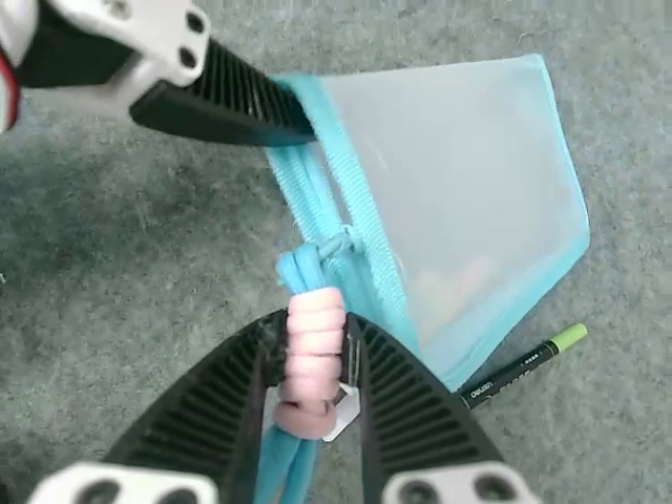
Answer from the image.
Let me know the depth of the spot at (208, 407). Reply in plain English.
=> The depth is 9.3 cm.
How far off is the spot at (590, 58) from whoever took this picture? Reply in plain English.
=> It's about 32.9 cm away.
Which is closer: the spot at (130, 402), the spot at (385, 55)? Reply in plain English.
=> The spot at (130, 402), it seems.
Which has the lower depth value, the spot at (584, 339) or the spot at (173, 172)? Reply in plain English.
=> The spot at (173, 172) is nearer the lens.
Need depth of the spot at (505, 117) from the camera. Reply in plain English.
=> That's 28.4 cm.
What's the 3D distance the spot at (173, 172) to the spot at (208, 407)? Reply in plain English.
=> Around 19.0 cm.
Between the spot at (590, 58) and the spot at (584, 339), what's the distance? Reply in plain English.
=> Approximately 19.3 cm.
